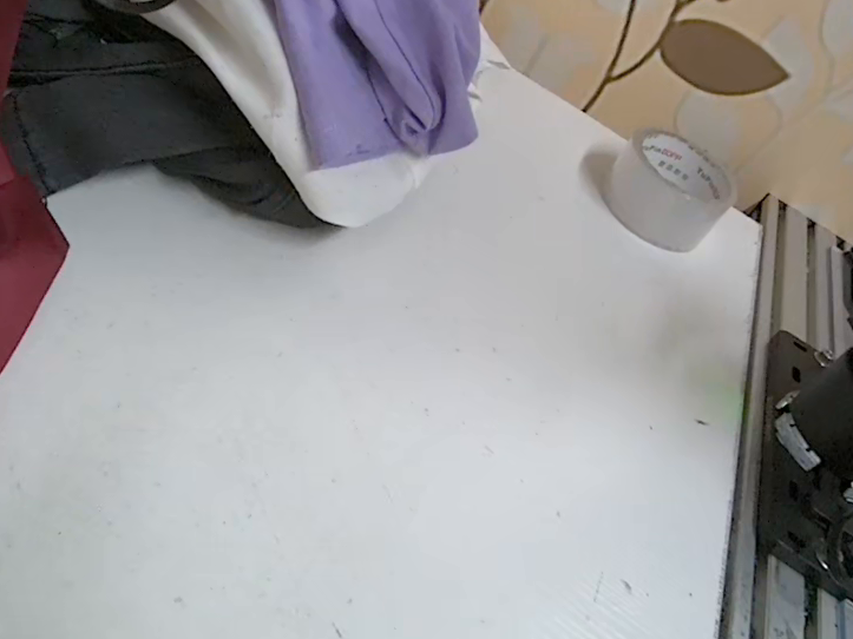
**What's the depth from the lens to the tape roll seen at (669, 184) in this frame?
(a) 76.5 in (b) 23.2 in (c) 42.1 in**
b

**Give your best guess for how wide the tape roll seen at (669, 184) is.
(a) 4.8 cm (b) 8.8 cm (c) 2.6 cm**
b

